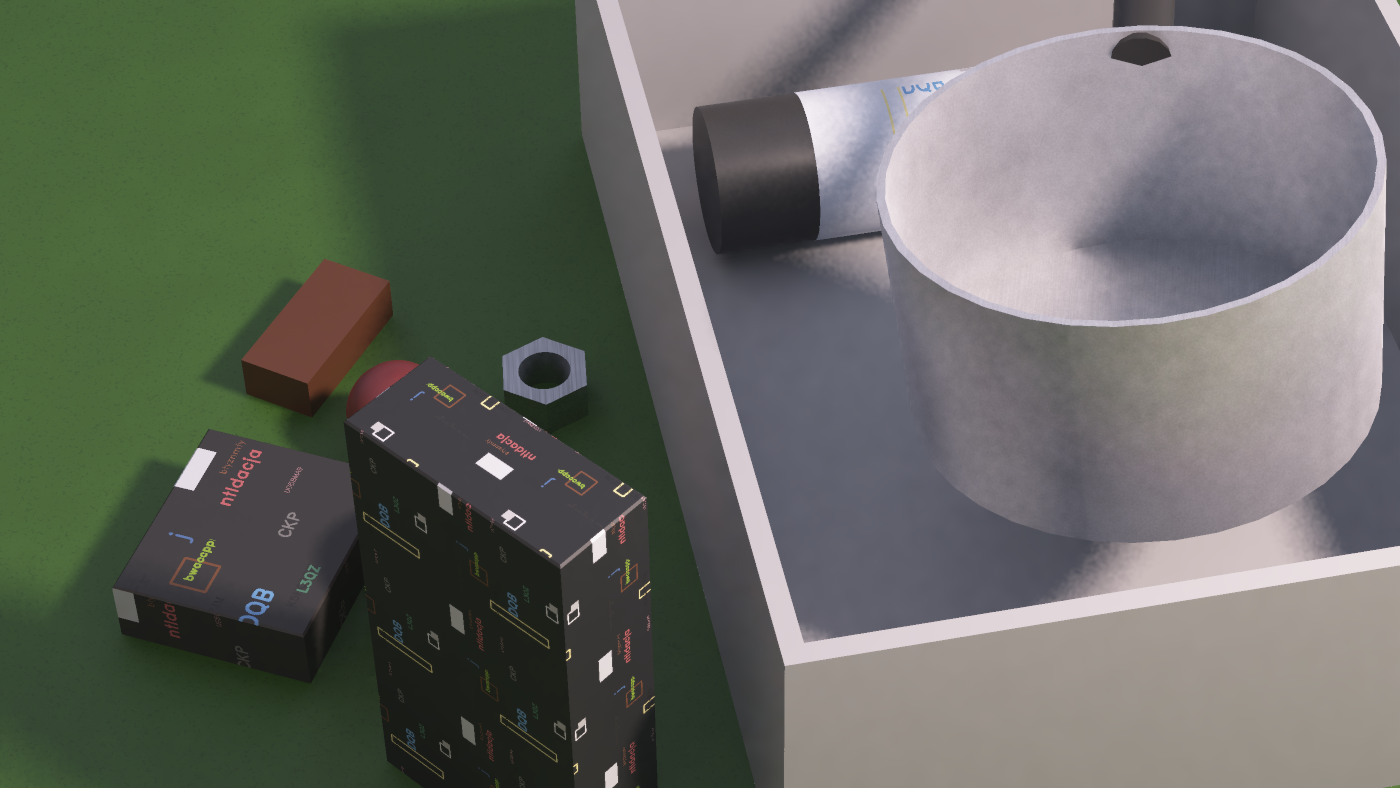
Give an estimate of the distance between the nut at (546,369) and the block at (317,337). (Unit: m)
0.09 meters
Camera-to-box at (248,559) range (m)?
1.23 meters
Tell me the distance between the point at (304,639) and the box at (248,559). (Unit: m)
0.04 meters
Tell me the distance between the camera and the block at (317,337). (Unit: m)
1.32 meters
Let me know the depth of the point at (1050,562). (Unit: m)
1.26 meters
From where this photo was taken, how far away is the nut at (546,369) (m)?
1.32 meters
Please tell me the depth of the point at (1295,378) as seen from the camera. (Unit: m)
1.10 meters
